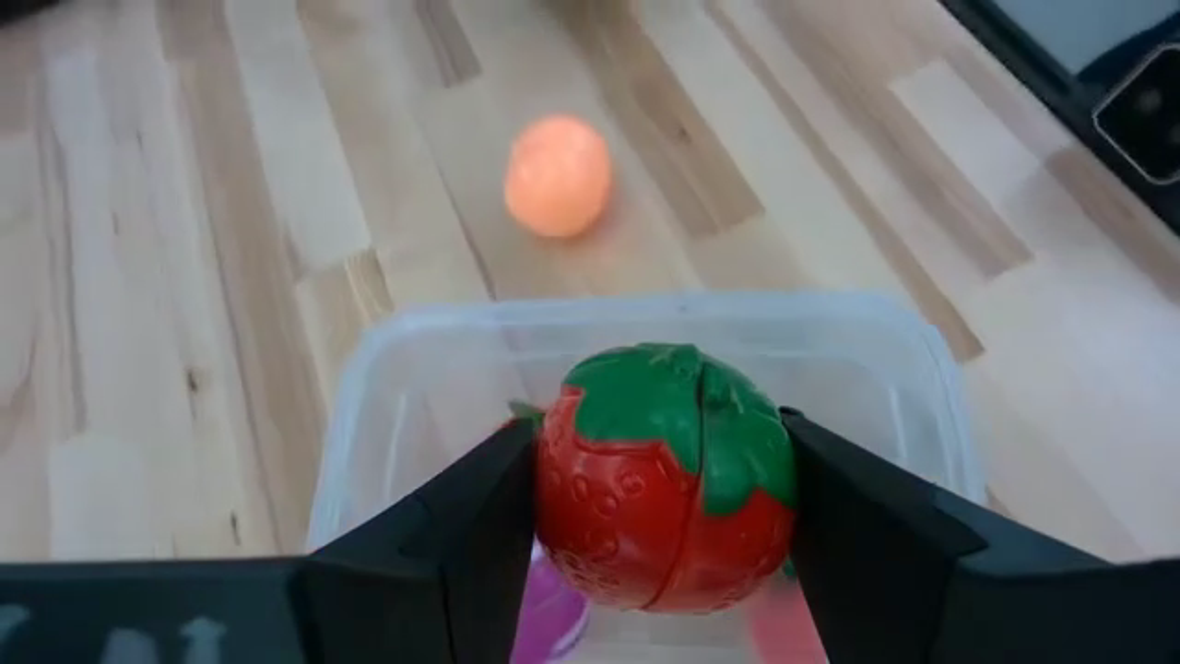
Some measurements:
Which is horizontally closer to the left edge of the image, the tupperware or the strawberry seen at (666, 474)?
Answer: the tupperware
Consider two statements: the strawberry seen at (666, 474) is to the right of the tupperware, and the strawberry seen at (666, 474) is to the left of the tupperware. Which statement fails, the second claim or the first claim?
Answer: the second claim
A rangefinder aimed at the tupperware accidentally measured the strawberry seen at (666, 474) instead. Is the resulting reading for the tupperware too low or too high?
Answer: too low
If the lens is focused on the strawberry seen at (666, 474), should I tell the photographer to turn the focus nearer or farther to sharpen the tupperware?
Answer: farther
